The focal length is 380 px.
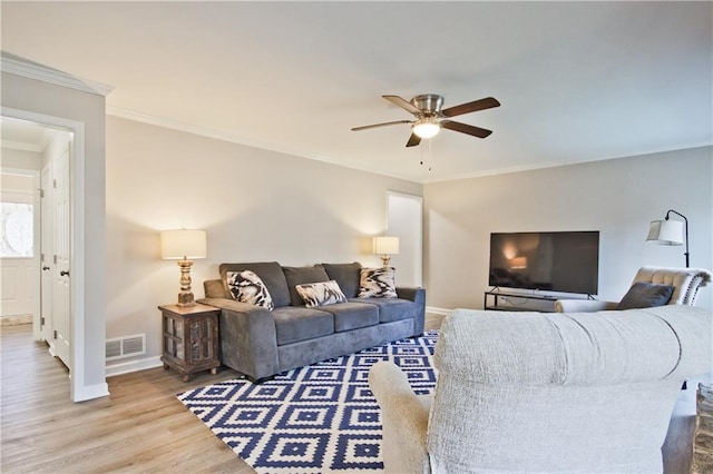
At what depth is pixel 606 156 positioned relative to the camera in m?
4.81

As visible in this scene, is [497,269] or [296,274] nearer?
[296,274]

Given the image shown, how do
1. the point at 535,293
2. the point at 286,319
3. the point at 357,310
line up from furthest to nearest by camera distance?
1. the point at 535,293
2. the point at 357,310
3. the point at 286,319

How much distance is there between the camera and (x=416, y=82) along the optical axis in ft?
9.05

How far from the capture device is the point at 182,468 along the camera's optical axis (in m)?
1.98

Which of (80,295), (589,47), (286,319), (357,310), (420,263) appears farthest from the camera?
(420,263)

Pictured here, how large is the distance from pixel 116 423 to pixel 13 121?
3051 millimetres

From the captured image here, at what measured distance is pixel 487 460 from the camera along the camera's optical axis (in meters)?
0.92

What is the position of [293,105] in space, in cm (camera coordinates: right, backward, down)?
(-54, -323, -113)

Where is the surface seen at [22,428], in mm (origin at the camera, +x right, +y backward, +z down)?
(-2102, -2391, 1211)

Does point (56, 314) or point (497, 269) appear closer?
point (56, 314)

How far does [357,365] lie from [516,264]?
2.94 metres

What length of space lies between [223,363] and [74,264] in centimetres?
144

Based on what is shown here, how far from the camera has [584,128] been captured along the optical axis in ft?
12.3

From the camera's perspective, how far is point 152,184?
360 cm

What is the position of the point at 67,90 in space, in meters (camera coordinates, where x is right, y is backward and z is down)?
(-2.10, -2.75, -1.06)

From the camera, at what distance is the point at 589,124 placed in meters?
3.62

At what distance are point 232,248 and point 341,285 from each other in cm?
144

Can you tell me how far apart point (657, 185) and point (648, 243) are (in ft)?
2.30

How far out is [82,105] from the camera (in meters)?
2.83

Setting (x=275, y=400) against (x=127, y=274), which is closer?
(x=275, y=400)

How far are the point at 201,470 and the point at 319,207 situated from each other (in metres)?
3.55

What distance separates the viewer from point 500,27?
2047 millimetres
